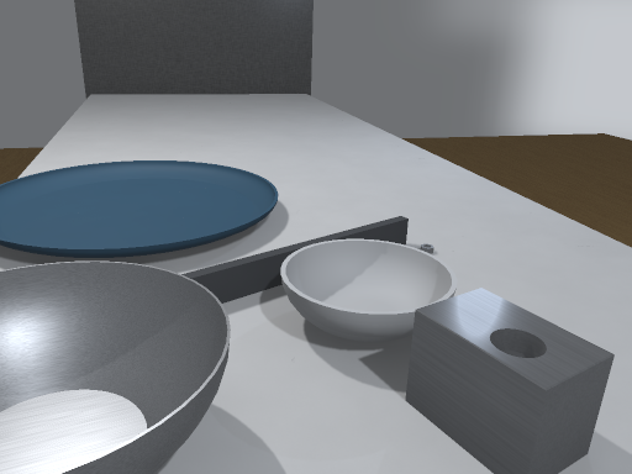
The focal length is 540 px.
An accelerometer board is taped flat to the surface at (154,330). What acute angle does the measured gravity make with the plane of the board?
36°
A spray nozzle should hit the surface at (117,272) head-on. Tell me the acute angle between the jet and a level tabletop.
7°
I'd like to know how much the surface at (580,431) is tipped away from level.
90°
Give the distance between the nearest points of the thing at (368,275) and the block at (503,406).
0.02 metres
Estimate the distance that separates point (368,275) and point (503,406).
0.17 metres
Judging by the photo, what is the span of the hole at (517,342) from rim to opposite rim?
0.02 metres
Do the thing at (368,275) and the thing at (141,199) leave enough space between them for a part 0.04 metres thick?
Yep
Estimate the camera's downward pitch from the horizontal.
21°
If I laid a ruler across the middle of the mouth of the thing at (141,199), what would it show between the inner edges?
0.26 metres
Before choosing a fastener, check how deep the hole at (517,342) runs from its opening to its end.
0.01 metres
